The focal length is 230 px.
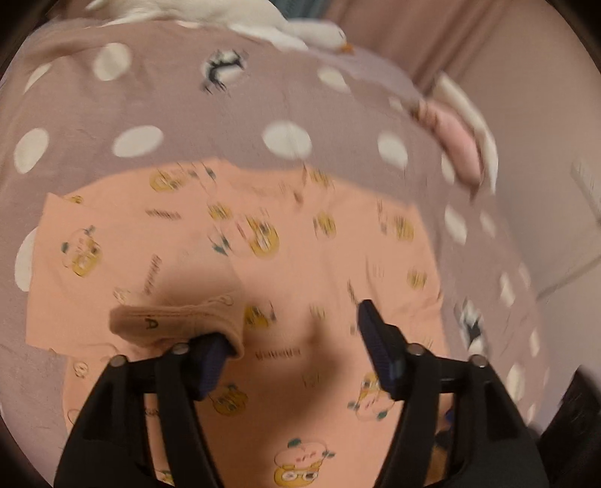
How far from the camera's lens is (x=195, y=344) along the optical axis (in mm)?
81

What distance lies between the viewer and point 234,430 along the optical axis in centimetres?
11.3

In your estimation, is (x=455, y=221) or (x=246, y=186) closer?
(x=246, y=186)

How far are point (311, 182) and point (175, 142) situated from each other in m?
0.17

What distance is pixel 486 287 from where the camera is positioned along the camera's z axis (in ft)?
0.97

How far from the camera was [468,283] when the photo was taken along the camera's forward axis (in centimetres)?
28.1

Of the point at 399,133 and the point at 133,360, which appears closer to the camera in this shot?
the point at 133,360

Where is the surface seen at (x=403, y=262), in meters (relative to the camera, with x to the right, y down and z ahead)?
(0.119, 0.020, 0.248)

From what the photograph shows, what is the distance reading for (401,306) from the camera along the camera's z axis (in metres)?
0.21

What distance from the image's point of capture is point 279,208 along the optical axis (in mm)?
229

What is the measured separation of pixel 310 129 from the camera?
31.0cm

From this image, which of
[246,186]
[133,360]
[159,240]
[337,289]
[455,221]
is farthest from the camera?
[455,221]

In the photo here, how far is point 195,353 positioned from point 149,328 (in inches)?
1.34

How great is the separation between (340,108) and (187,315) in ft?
1.24

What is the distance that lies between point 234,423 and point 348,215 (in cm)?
23.2

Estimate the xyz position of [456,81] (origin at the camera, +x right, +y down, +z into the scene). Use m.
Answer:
(0.948, -1.000, 0.888)

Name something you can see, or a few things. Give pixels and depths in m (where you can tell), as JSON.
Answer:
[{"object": "white plush goose", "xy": [319, 33]}, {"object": "ribbed sleeve cuff", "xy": [165, 323], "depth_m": 0.088}, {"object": "mauve bedspread", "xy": [187, 94], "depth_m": 0.256}]

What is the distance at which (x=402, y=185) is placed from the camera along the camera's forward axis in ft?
1.11
